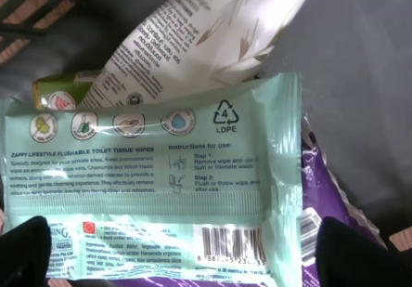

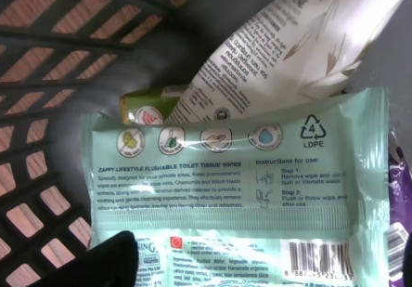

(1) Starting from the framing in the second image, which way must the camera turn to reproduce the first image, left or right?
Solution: Right.
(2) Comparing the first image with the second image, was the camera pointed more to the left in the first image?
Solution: No.
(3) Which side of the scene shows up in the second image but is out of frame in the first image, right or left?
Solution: Left.
